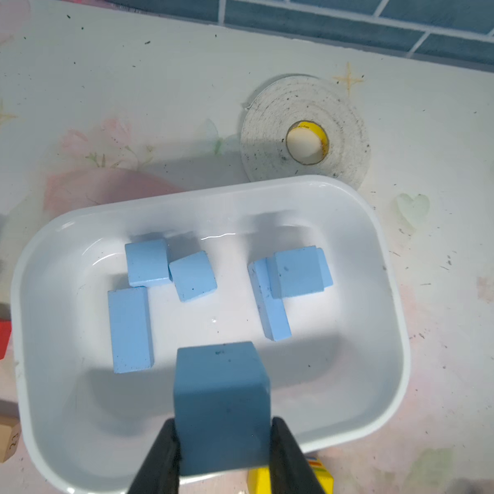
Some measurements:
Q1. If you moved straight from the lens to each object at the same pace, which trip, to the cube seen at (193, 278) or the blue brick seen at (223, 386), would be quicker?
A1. The blue brick.

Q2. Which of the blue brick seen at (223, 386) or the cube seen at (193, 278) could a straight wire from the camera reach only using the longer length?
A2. The cube.

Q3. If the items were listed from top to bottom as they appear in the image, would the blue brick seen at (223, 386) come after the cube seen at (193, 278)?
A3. Yes.

